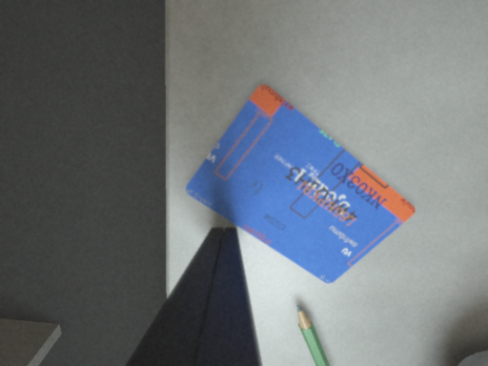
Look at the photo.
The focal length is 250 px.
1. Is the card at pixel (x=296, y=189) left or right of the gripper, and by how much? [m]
right 0.031m
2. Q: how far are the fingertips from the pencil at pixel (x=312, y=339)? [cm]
7.4cm
